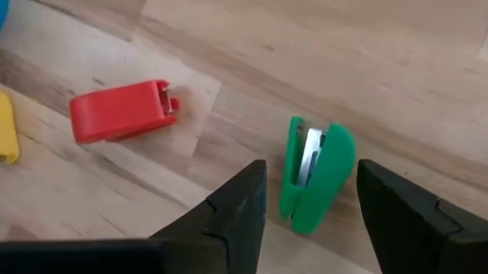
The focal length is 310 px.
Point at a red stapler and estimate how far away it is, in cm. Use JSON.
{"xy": [116, 113], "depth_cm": 11.8}
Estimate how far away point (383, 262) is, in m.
0.085
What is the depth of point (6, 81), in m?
0.155
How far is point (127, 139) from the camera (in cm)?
13.9
